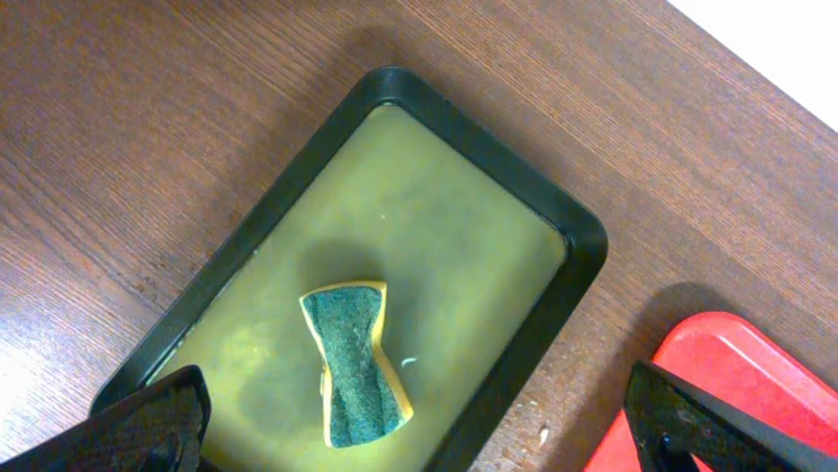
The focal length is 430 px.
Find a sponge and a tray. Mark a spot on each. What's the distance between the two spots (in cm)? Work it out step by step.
Sponge: at (355, 361), depth: about 25.1 cm
Tray: at (458, 211), depth: about 29.9 cm
Gap across the image: about 11.2 cm
Depth gap = 29.9 - 25.1 = 4.8 cm
Total distance = sqrt(gap across the image^2 + depth gap^2) = sqrt(11.2^2 + 4.8^2) = 12.2 cm
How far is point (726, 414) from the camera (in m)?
0.068
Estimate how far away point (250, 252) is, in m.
0.272
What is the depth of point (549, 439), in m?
0.292
